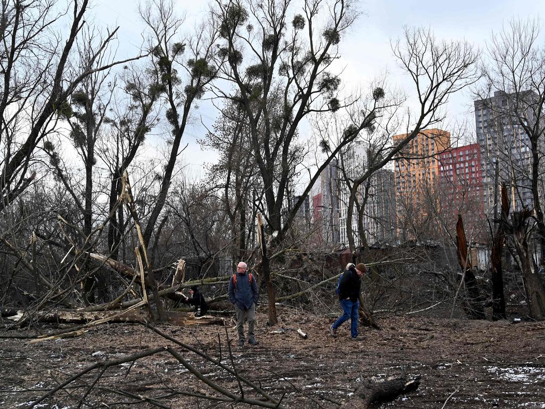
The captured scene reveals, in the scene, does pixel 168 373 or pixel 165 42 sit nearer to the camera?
pixel 168 373

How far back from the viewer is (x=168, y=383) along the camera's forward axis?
18.1ft

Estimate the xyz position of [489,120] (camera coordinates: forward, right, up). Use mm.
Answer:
(20766, 8843, 3418)

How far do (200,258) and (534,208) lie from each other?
10228 mm

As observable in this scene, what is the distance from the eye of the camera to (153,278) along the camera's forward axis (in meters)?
9.64

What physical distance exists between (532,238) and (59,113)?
47.4ft

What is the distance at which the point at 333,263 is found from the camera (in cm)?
2155

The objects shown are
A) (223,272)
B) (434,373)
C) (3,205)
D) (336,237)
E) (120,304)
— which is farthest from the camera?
(336,237)

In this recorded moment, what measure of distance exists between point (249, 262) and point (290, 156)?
8061 millimetres

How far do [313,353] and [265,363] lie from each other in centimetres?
122

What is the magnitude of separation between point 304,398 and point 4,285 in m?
10.3

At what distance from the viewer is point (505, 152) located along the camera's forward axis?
20.7 metres

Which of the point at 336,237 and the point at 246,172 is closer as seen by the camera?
the point at 246,172

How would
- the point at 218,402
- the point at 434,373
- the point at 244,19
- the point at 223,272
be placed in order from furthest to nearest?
the point at 244,19
the point at 223,272
the point at 434,373
the point at 218,402

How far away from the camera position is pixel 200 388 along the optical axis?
5375 mm

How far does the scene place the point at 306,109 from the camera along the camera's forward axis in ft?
65.9

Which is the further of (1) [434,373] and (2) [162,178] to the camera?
(2) [162,178]

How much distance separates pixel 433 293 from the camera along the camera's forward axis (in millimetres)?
13570

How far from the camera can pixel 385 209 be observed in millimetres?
36188

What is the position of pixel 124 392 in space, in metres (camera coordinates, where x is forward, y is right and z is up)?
(3.18, -0.92, -1.18)

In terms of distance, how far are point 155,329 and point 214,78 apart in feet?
58.4

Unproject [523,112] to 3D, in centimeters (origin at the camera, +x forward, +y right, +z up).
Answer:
(1802, 890, 327)

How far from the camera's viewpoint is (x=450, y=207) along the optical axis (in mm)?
26500
